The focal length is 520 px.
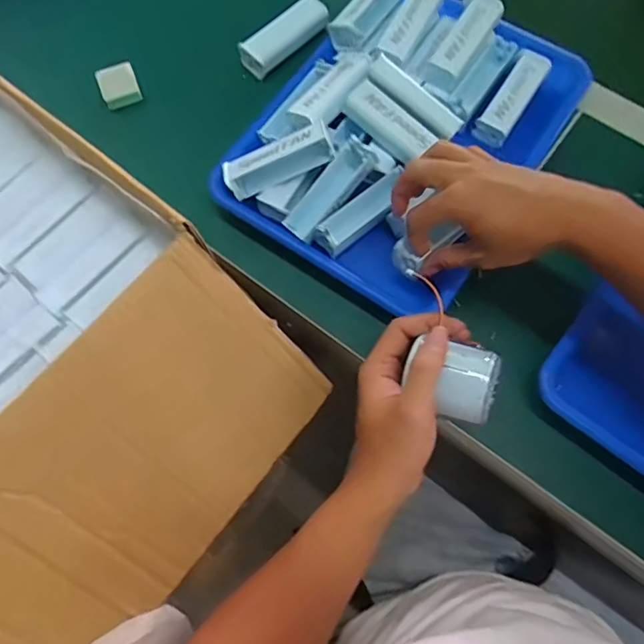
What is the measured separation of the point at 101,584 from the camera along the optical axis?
358mm

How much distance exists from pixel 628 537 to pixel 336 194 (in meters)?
0.393

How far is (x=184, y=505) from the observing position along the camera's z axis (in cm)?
37.9

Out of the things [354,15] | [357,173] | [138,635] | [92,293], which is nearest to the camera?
[138,635]

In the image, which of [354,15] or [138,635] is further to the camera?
[354,15]

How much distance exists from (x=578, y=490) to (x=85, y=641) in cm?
40.6

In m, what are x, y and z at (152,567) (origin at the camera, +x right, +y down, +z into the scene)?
(-0.121, 0.175, 0.372)

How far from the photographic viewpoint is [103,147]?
31.47 inches

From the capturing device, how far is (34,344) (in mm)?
397

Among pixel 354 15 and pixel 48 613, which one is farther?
pixel 354 15

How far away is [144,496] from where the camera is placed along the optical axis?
1.210 feet

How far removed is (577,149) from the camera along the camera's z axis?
55.1cm

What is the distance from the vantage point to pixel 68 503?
1.151ft

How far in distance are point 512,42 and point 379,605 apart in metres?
0.578

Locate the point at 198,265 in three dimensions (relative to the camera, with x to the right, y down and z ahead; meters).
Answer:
(-0.092, -0.042, 0.386)

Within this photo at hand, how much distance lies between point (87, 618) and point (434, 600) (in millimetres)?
268

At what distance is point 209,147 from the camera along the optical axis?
2.523 ft

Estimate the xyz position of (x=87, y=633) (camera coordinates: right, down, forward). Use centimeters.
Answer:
(-16.0, 21.2, 35.4)

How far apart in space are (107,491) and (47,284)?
0.575 feet

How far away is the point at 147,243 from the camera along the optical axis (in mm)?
430

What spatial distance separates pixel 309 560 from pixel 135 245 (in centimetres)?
28.0

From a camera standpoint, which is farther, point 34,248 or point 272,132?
point 272,132

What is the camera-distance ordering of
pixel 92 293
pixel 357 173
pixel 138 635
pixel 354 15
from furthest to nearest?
1. pixel 354 15
2. pixel 357 173
3. pixel 92 293
4. pixel 138 635
